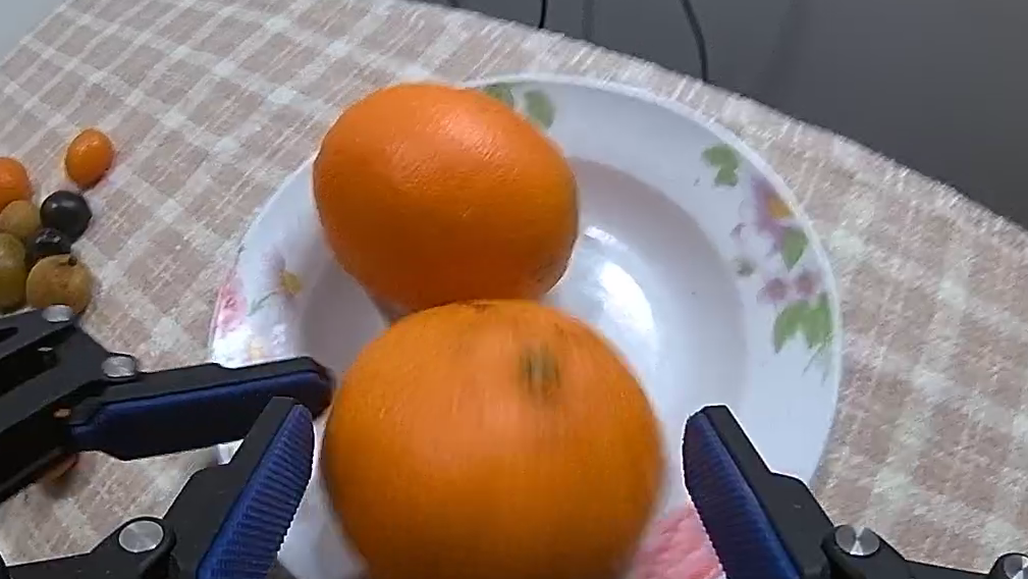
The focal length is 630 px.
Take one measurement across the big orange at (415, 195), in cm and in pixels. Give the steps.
Actual span: about 7.1 cm
Edge pixels: (315, 205), (574, 180)
Span in the image = sqrt((574 - 315)^2 + (205 - 180)^2) = 260 px
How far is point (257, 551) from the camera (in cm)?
8.3
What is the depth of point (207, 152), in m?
0.266
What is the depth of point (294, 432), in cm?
10.6
